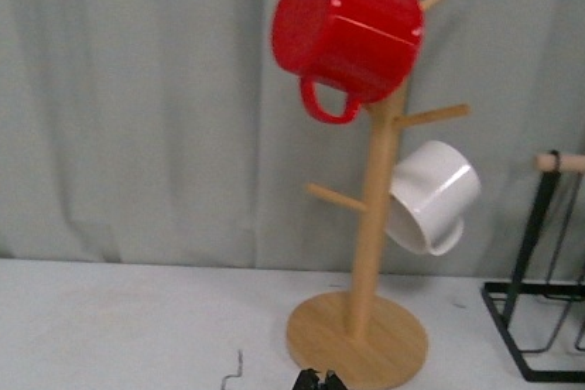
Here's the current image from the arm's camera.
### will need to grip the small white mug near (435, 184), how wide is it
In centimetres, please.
6.2 cm.

